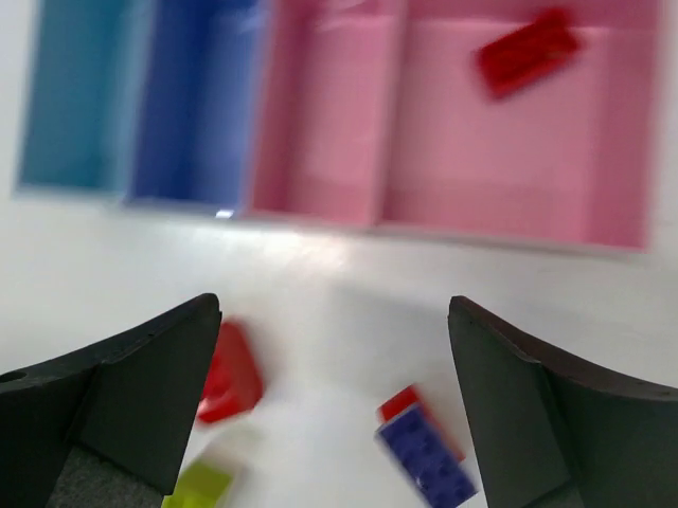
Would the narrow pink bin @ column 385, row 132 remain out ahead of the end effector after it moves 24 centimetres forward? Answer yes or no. No.
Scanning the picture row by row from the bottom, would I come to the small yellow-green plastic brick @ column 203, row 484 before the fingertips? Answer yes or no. Yes.
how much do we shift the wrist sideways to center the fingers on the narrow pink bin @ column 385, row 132 Right by 3 centimetres.
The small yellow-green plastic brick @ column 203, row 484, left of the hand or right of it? Left.
